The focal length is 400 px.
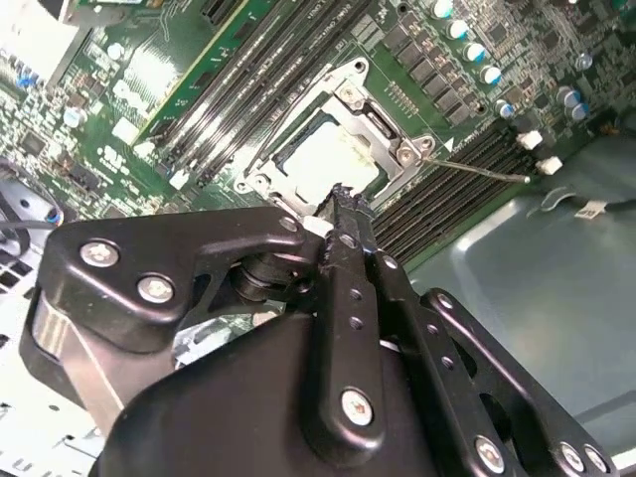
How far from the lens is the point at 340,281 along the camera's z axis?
0.09 m

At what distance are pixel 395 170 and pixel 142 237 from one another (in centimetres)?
16.6

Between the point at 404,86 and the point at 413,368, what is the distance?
0.16 meters

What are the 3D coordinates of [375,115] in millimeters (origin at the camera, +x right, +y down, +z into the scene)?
(31, -64, 208)

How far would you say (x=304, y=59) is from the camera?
7.75 inches

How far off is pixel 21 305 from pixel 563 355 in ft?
1.01

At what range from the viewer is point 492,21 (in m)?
0.19

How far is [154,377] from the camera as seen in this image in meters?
0.07

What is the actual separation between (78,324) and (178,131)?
0.17 metres

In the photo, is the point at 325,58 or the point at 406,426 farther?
the point at 325,58

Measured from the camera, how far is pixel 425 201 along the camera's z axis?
0.23 metres

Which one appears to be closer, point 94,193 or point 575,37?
point 575,37

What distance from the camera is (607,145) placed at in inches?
8.12

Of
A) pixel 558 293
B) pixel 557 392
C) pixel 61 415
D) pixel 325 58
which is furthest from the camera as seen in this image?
pixel 61 415

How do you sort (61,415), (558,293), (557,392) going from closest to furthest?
(557,392), (558,293), (61,415)

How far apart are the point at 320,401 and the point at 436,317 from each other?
0.162 ft

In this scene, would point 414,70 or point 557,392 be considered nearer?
point 557,392

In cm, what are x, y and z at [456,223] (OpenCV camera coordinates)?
(8.6, -0.8, 24.2)

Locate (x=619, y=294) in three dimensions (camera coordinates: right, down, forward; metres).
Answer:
(0.122, 0.023, 0.156)

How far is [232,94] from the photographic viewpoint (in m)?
0.20

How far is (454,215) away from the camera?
0.24m

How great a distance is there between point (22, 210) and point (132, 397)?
10.42 inches

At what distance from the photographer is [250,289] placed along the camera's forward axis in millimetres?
107
